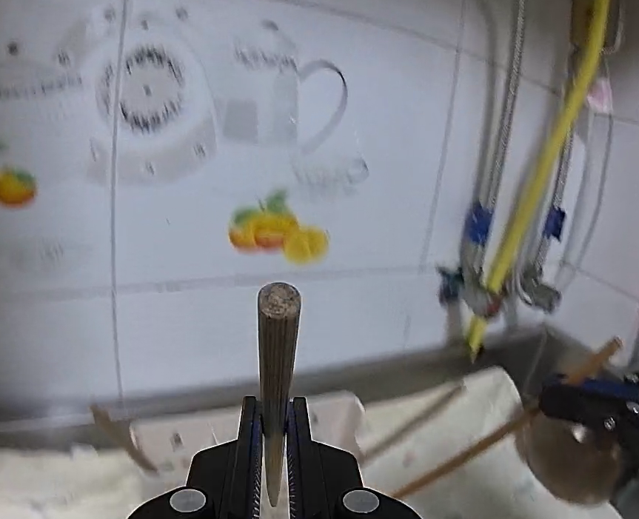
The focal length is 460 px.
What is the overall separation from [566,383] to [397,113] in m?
0.310

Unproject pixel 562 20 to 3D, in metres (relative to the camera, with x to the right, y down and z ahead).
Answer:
(0.342, -0.335, 0.505)

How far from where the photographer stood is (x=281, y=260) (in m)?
0.421

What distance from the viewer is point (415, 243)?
498mm

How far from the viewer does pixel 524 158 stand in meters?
0.541

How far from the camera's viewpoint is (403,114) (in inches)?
16.96

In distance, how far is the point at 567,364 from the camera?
652 millimetres

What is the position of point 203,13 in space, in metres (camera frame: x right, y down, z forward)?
(-0.085, -0.192, 0.309)

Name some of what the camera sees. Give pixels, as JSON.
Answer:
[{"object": "slanted stick", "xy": [458, 460]}]

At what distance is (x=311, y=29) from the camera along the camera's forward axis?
0.355 meters

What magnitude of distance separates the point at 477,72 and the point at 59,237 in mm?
449

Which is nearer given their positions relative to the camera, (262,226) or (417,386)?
(262,226)

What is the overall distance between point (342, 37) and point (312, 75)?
0.157ft

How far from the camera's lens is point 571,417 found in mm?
187

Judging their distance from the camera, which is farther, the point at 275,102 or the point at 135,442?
the point at 275,102

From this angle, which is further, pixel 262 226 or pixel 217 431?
pixel 262 226

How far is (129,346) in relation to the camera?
373mm

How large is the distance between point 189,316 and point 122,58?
0.228m
